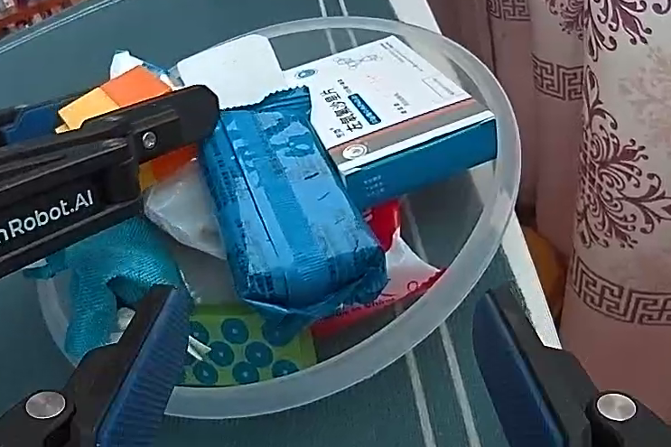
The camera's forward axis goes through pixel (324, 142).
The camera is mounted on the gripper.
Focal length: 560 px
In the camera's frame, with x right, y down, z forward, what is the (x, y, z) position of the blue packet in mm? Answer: -12, 22, 182
